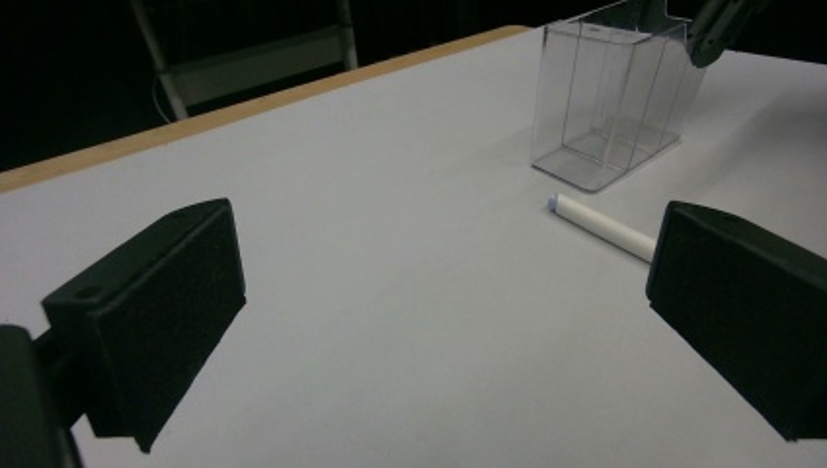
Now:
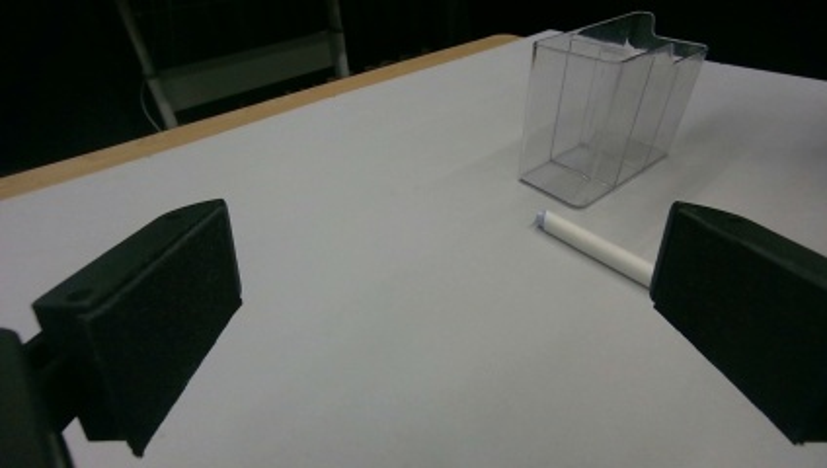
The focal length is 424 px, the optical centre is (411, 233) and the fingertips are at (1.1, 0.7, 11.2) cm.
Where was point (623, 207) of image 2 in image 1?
[636, 191]
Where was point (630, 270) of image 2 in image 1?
[645, 252]
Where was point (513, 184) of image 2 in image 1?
[525, 170]
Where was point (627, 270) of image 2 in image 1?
[642, 252]
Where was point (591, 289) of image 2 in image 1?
[605, 271]
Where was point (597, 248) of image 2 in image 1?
[611, 231]
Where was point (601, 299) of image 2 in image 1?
[615, 280]
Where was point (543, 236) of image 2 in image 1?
[556, 220]
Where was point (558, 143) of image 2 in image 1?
[570, 128]
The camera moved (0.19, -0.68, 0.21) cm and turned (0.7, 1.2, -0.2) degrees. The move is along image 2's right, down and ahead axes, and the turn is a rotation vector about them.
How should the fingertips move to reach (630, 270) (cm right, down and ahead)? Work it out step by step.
In image 1: (645, 252)
Lens distortion: small
Without the rotation = (645, 252) rotated by (-0.7, -1.2, 0.2) degrees = (634, 258)
Disparity in y = 258 - 270 = -12 px
Pixels from centre = 258 - 233 = 25 px
Depth = (focal length · move down - pixels from centre · move ahead) / disparity = (424 · (-0.68) - 25 · 0.21) / (-12) = (-288.32 - 5.25) / (-12) = -293.57 / (-12) = 24.5 cm
Right of the camera = (x - centre x) · depth / focal length = (630 - 411) · 24.5 / 424 = 12.7 cm
Down from the camera = (y - centre y) · depth / focal length = (270 - 233) · 24.5 / 424 = 2.1 cm
From the fingertips = (right, down, depth) - fingertips = (12.7, 2.1, 24.5) - (1.1, 0.7, 11.2) = (11.6, 1.4, 13.3) cm
Between the fingers? no
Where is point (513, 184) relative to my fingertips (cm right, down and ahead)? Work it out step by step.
In image 1: (525, 170)
Lens distortion: small
Without the rotation = (525, 170) rotated by (-0.7, -1.2, 0.2) degrees = (516, 176)
Disparity in y = 176 - 184 = -8 px, too small to triangulate
Estimated depth ≈ 32.9 cm
Right of the camera = (x - centre x) · depth / focal length = (513 - 411) · 32.9 / 424 = 7.9 cm
Down from the camera = (y - centre y) · depth / focal length = (184 - 233) · 32.9 / 424 = -3.8 cm
From the fingertips = (right, down, depth) - fingertips = (7.9, -3.8, 32.9) - (1.1, 0.7, 11.2) = (6.8, -4.5, 21.7) cm
Between the fingers? no
